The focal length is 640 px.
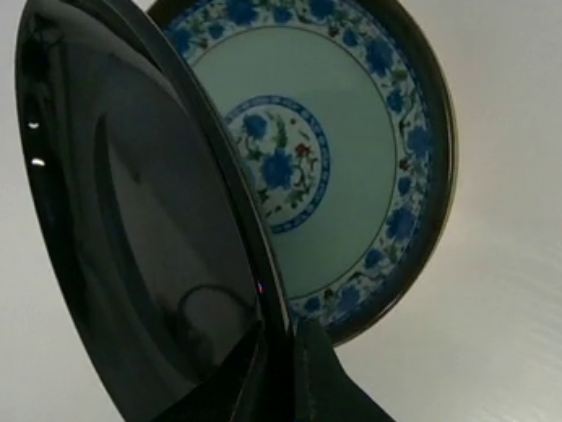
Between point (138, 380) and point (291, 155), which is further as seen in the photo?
point (291, 155)

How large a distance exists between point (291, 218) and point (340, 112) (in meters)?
0.043

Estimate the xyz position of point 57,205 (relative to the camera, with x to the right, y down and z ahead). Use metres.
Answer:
(-0.075, -0.002, 0.221)

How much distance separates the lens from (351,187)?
0.767 ft

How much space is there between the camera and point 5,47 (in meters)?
0.328

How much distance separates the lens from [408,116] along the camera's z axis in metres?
0.218

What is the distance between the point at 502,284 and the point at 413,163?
59 millimetres

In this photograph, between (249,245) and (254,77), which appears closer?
(249,245)

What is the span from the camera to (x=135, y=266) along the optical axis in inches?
8.20

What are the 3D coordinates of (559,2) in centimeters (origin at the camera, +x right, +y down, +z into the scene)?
(9.6, -7.2, 22.1)

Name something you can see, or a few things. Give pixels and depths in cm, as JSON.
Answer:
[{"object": "blue-patterned plate", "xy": [340, 148], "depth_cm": 23.6}]

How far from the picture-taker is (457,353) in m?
0.240

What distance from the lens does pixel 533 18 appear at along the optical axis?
0.736ft

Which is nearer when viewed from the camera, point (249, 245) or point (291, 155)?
point (249, 245)

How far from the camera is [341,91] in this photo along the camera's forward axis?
0.234m

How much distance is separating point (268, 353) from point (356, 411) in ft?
0.113

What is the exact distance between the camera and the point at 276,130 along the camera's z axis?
0.248m

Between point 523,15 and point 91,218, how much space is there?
16.5 cm
